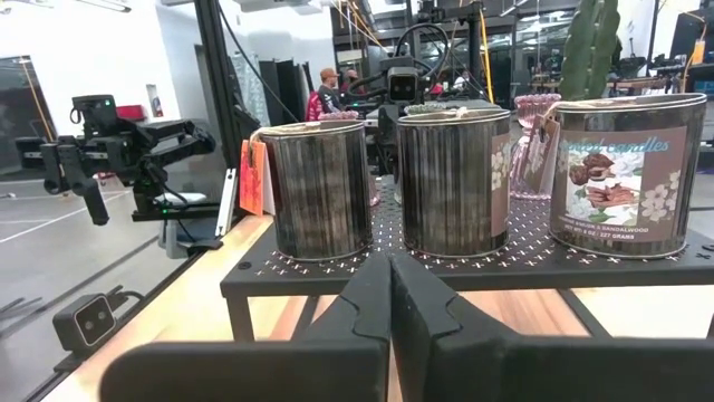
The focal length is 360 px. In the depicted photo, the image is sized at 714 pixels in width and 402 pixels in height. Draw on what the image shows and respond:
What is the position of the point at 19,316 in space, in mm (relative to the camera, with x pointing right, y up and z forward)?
(-1914, -645, 2060)

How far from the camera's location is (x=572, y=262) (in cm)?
21.9

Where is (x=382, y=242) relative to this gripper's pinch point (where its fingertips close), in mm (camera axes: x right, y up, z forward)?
(12, -11, 172)

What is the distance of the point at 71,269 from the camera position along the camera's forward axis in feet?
8.525

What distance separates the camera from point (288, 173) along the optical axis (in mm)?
237

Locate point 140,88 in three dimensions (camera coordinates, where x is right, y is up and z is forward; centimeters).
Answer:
(-274.5, 149.2, 463.0)

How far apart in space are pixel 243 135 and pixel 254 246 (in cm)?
51.5

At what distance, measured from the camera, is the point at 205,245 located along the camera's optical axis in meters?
0.646

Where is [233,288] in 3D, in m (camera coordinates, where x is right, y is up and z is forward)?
(-0.080, -0.057, 0.242)

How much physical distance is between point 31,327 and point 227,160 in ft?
6.699

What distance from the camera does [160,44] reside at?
4739mm

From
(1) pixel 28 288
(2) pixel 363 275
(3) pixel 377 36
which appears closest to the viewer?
(2) pixel 363 275

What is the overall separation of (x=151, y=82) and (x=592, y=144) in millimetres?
5608

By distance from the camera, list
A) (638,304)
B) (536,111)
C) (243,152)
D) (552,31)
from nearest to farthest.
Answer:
(243,152) < (536,111) < (638,304) < (552,31)

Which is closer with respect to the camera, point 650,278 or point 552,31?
point 650,278

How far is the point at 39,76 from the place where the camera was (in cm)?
366.8

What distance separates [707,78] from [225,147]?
484.8cm

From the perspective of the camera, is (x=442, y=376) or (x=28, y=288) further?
(x=28, y=288)

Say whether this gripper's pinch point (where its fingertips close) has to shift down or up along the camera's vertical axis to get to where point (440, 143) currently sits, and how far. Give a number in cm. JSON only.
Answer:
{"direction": "up", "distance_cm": 5.5}

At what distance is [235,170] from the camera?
772mm

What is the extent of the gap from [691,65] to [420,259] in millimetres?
4935

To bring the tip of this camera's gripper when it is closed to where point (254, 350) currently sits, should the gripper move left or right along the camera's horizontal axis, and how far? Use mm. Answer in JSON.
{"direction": "left", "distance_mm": 20}

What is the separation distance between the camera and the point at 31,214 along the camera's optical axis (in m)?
3.903

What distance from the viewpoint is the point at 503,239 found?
9.69 inches

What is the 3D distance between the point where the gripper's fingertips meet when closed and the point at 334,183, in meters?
0.134

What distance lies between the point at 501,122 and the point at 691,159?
3.99 inches

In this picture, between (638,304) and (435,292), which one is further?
(638,304)
